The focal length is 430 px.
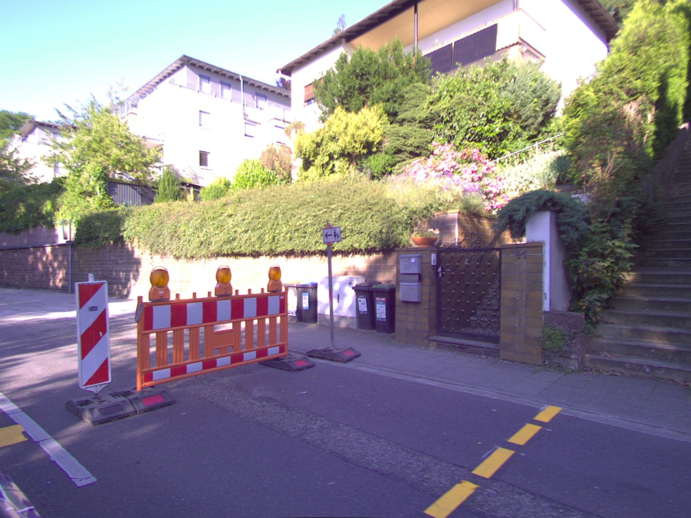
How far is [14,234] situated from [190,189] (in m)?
11.5

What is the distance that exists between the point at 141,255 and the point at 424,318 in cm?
1164

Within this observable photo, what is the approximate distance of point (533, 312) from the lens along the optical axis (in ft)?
19.5

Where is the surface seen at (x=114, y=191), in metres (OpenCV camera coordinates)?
(-11.84, -3.38, 21.73)

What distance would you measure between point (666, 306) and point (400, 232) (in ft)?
13.8

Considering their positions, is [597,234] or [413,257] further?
[413,257]

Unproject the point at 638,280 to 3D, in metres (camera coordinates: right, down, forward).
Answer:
(4.56, 0.32, 6.85)

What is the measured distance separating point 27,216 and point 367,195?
2475cm

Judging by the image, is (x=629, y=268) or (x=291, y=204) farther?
(x=291, y=204)

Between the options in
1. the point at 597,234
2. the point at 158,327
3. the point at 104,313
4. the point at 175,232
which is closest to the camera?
the point at 597,234

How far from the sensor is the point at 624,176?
20.0 feet

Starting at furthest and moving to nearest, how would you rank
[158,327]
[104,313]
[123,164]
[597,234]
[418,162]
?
[123,164], [104,313], [418,162], [158,327], [597,234]

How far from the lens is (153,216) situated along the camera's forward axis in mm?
15744

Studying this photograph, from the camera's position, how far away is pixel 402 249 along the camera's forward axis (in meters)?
8.56

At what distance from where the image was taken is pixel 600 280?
637 cm

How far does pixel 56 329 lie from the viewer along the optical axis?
948 centimetres

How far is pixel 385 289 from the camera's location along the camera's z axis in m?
8.08

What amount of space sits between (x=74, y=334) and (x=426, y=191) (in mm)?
7660

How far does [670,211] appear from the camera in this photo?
908 centimetres

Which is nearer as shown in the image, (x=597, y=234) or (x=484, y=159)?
(x=597, y=234)

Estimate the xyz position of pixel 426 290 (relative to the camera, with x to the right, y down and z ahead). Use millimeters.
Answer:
(1326, 494, 7074)

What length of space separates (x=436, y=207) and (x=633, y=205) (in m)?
3.01

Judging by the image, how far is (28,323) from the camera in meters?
10.6
